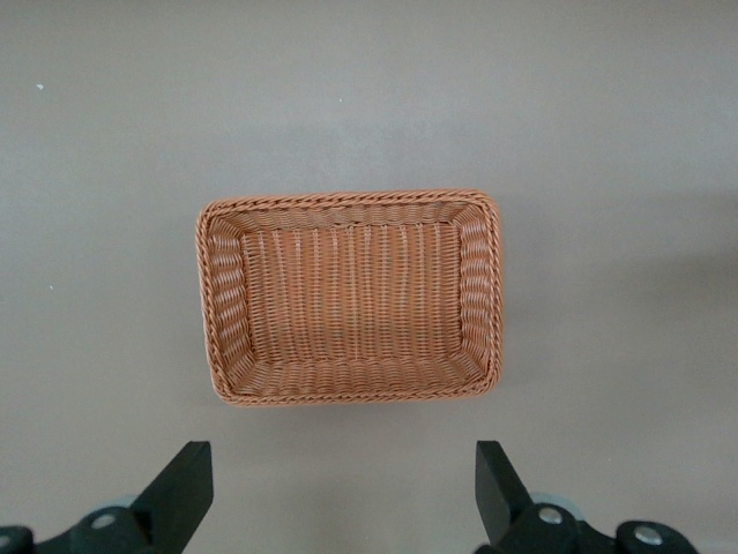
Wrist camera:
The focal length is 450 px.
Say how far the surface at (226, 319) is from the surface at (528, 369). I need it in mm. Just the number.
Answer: 391
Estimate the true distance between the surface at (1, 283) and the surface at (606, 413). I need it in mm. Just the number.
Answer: 808
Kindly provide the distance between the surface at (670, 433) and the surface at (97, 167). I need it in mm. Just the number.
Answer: 825
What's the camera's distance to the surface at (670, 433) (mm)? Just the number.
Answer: 600
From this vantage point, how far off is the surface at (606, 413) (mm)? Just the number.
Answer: 596
